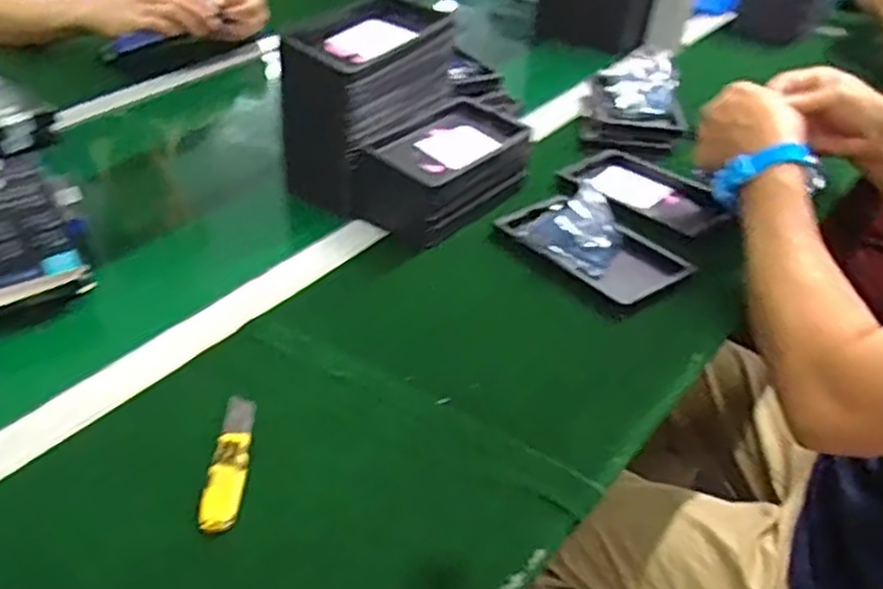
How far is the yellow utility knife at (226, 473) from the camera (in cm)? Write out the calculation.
Edge pixels: (247, 399), (211, 534)
True span across the line of sight ~ 9.3 cm
Span in the image = sqrt((247 - 211)**2 + (534 - 399)**2) = 140 px
Focal length ~ 730 px
Depth = focal length * true span / span in the image = 730 * 9.3 / 140 = 48.5 cm
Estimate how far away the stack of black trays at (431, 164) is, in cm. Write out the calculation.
Edge pixels: (368, 222), (521, 121)
True span across the line of sight ~ 17.5 cm
Span in the image = sqrt((521 - 368)**2 + (222 - 121)**2) = 183 px
Depth = focal length * true span / span in the image = 730 * 17.5 / 183 = 69.8 cm
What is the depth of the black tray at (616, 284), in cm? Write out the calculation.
Edge pixels: (494, 223), (694, 271)
True span across the line of sight ~ 18.4 cm
Span in the image = sqrt((694 - 494)**2 + (271 - 223)**2) = 206 px
Depth = focal length * true span / span in the image = 730 * 18.4 / 206 = 65.2 cm
